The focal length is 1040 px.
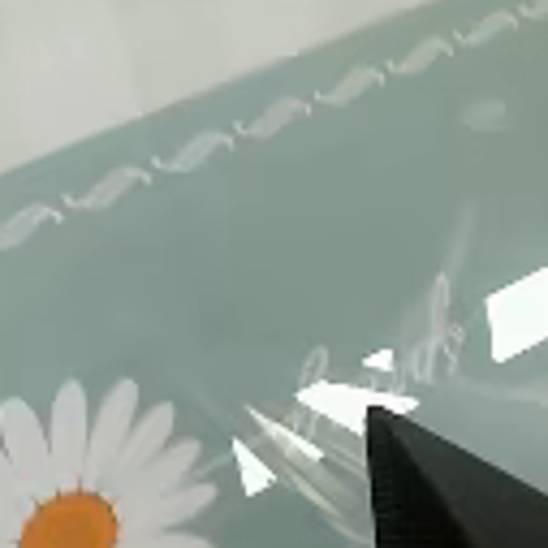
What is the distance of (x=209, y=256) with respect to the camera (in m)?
0.370

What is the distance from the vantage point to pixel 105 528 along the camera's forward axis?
369 mm

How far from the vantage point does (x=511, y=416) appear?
1.542 feet

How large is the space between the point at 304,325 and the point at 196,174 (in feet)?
0.252

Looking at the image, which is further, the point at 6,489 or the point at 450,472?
the point at 6,489

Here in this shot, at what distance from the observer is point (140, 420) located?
14.49 inches

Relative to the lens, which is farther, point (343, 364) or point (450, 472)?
point (343, 364)

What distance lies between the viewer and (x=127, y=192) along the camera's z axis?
34.8cm

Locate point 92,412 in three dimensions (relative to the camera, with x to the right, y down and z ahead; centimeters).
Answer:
(-6.3, 4.8, 35.7)

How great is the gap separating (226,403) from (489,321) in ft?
0.427

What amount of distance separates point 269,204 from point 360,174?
0.041 meters

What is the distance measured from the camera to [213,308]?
37.5 centimetres

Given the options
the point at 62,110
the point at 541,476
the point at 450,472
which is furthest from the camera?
the point at 541,476

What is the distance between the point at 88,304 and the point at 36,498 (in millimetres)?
70

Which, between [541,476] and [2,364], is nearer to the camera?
[2,364]

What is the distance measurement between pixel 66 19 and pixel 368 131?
0.418ft

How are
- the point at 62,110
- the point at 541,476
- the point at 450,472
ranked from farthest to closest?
the point at 541,476, the point at 62,110, the point at 450,472

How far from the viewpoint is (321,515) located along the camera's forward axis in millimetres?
422

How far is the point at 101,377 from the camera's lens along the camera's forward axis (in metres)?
0.356

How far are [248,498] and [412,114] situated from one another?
0.162 metres

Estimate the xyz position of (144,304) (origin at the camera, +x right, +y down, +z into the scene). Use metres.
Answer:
(-0.045, 0.011, 0.360)

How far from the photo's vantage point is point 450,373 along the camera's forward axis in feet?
1.461

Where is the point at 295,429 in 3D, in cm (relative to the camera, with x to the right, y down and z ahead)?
(0.8, 6.1, 40.7)
